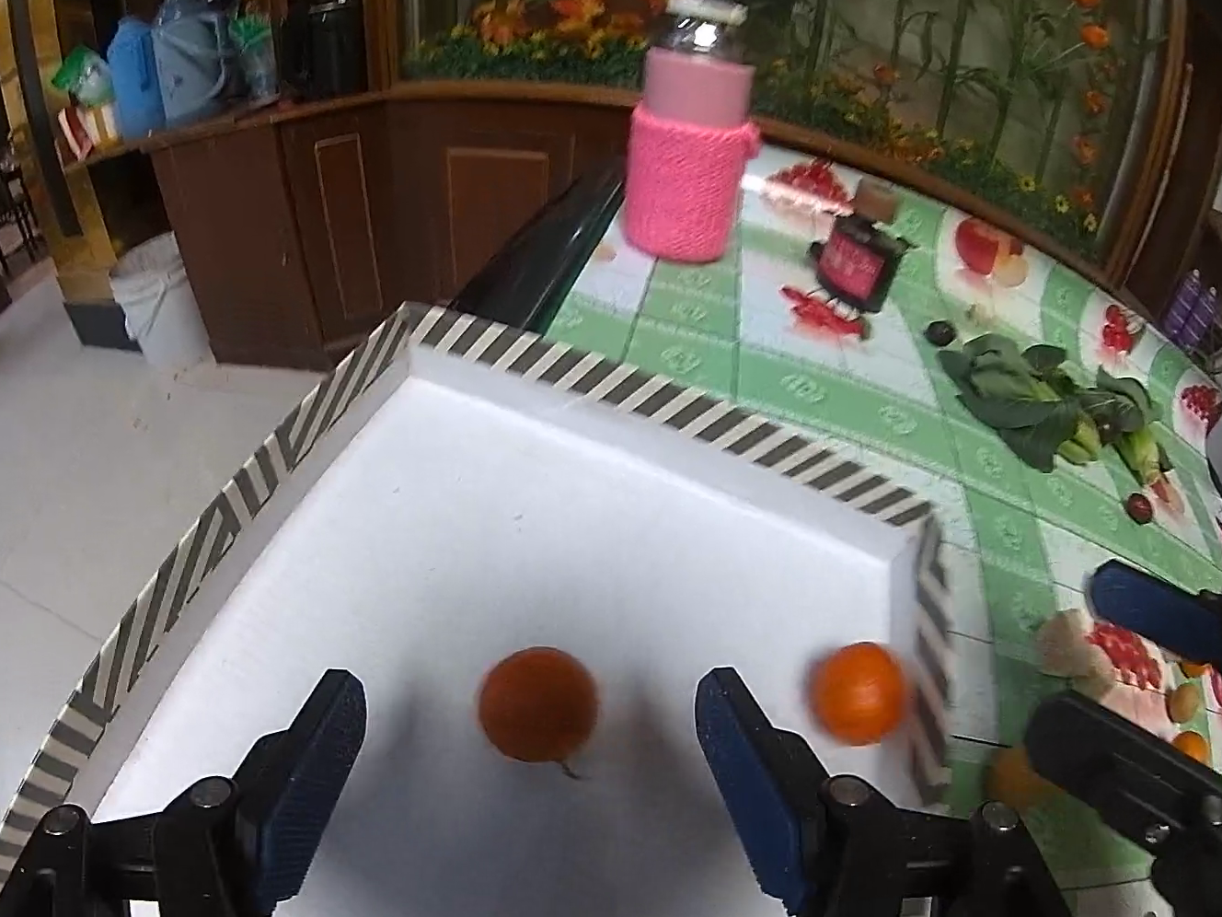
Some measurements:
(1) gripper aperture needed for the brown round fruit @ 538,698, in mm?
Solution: 30
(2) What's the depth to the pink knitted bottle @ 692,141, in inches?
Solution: 10.7
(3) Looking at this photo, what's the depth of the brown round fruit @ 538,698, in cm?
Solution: 13.1
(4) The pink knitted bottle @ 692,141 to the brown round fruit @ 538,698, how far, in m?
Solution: 0.321
